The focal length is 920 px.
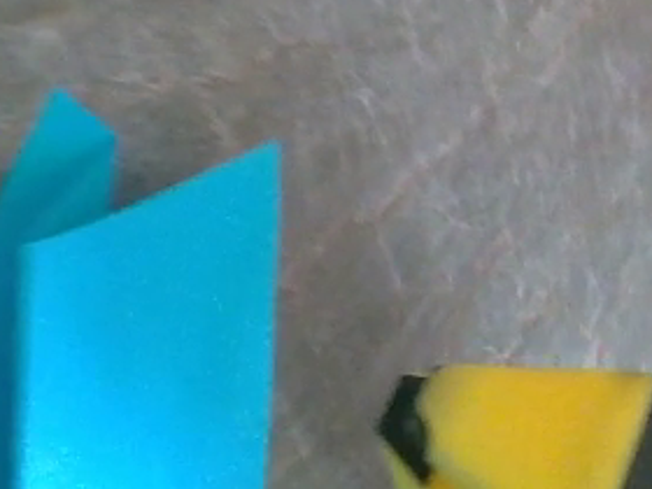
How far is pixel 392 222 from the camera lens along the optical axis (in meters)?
0.27

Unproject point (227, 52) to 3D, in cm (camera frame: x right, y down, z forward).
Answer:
(-2.3, -4.5, 21.3)

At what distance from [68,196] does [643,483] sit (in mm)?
114

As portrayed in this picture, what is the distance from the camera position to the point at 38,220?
0.551 feet

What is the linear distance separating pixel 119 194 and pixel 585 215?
0.918ft

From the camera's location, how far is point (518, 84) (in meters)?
0.35

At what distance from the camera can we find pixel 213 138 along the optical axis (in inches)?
8.23

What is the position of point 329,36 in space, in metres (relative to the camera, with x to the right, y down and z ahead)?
(0.001, -0.057, 0.248)

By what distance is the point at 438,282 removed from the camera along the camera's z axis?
0.30 meters

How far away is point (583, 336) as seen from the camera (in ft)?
1.34

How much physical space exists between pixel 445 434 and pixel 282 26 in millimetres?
116

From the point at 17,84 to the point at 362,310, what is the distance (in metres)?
0.12

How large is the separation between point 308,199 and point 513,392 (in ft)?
0.31

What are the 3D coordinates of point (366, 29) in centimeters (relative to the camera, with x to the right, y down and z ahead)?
(1.2, -6.2, 26.4)

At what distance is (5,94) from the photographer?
0.535ft

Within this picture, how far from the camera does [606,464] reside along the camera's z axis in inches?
5.79

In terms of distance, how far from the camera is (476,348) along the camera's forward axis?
319 mm

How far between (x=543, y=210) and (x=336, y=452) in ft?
0.55
